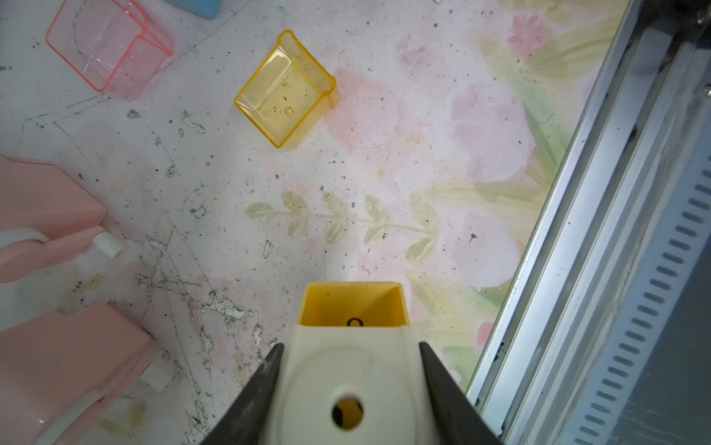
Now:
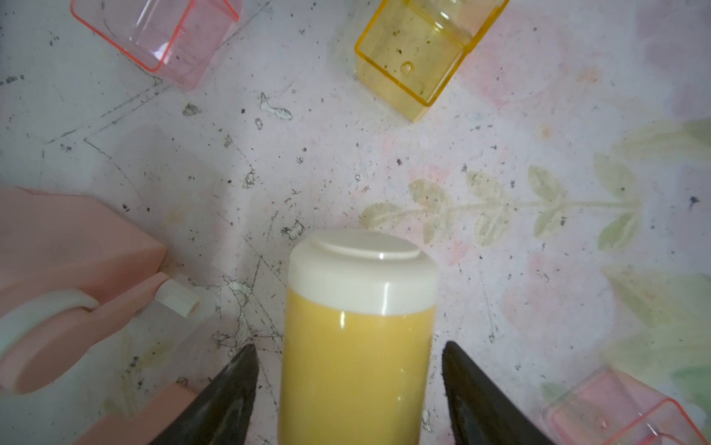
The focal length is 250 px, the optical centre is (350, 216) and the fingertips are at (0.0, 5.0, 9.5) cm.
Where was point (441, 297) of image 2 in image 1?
[295, 274]
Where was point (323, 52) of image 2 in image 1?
[231, 88]
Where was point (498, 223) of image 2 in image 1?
[340, 230]
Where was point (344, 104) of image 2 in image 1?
[242, 129]
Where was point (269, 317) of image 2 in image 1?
[176, 269]
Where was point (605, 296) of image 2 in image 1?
[405, 291]
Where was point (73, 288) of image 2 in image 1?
[32, 227]
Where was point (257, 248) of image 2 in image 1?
[172, 220]
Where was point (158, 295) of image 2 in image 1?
[94, 241]
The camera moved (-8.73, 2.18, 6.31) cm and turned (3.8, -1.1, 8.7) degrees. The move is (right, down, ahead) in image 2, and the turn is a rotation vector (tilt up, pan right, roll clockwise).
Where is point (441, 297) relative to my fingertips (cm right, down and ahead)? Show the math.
Same point in image 1: (295, 274)
Lens distortion: small
Corrected for the turn = (295, 274) rotated by (-3.8, 1.1, -8.7) degrees = (310, 299)
Shift in x = 310 - 441 = -131 px
Pixels from centre = 310 - 350 = -40 px
Depth = (focal length × move right - pixels from centre × move ahead) / shift = (250 × (-8.73) - (-40) × 6.31) / (-131) = (-2182.5 - (-252.4)) / (-131) = -1930.1 / (-131) = 14.7 cm
Right of the camera ≈ 5.3 cm
Down from the camera ≈ 4.5 cm
Offset = (right, down, depth) - fingertips = (5.3, 4.5, 14.7) - (0.0, 5.0, 9.5) = (5.3, -0.5, 5.2) cm
Between the fingers? no
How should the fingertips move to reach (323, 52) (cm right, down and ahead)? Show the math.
Same point in image 1: (231, 88)
Lens distortion: small
Corrected for the turn = (231, 88) rotated by (-3.8, 1.1, -8.7) degrees = (224, 127)
Shift in x = 224 - 323 = -99 px
Pixels from centre = 224 - 350 = -126 px
Depth = (focal length × move right - pixels from centre × move ahead) / shift = (250 × (-8.73) - (-126) × 6.31) / (-99) = (-2182.5 - (-795.06)) / (-99) = -1387.44 / (-99) = 14.0 cm
Right of the camera ≈ -1.5 cm
Down from the camera ≈ -8.6 cm
Offset = (right, down, depth) - fingertips = (-1.5, -8.6, 14.0) - (0.0, 5.0, 9.5) = (-1.5, -13.6, 4.5) cm
Between the fingers? no
